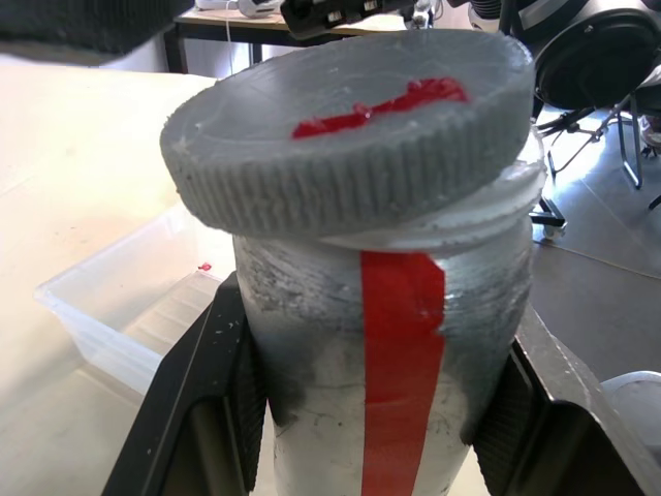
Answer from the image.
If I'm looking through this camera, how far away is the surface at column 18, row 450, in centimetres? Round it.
17 cm
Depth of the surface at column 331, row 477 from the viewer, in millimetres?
73 mm
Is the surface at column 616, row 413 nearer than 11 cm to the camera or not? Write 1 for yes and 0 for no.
1
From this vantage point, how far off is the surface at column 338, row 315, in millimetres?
54 mm
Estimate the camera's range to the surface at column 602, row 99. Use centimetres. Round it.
24 cm
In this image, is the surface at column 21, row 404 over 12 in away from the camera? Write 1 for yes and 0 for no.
0
